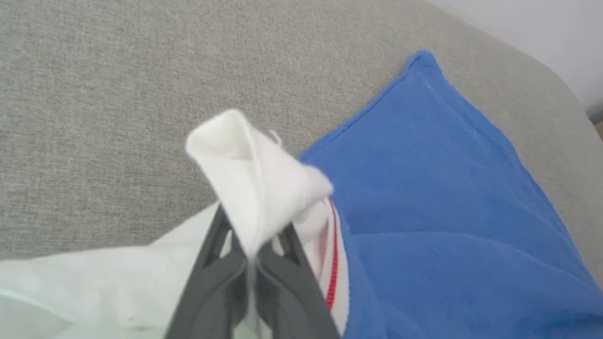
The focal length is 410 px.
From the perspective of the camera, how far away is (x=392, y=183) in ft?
0.827

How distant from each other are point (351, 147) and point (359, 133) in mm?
14

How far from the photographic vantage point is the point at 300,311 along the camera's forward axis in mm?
70

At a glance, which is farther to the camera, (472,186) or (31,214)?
(472,186)

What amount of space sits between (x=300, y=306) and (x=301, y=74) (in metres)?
0.199

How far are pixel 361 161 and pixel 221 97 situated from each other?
0.294ft

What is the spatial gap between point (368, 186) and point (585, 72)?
93.7cm

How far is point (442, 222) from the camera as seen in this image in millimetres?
259

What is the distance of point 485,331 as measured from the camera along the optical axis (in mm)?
240

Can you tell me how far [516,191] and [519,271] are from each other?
0.083m

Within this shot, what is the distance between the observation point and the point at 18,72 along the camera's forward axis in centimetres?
15.9

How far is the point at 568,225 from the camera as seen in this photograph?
14.25 inches

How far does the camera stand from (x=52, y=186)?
0.494 feet

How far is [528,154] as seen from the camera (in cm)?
37.2

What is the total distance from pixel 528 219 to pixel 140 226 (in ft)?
0.856

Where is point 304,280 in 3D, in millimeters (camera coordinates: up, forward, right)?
(-20, 77, 0)

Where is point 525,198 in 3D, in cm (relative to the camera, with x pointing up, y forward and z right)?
(-2.2, 32.5, 16.8)

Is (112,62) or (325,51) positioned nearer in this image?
(112,62)

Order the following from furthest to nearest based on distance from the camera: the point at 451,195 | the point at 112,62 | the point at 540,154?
the point at 540,154 → the point at 451,195 → the point at 112,62

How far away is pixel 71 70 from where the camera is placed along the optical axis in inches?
6.76

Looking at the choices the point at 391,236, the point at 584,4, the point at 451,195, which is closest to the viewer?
the point at 391,236

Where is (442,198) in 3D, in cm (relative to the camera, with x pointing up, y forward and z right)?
(-1.8, 26.9, 8.8)

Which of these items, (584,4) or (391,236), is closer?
(391,236)
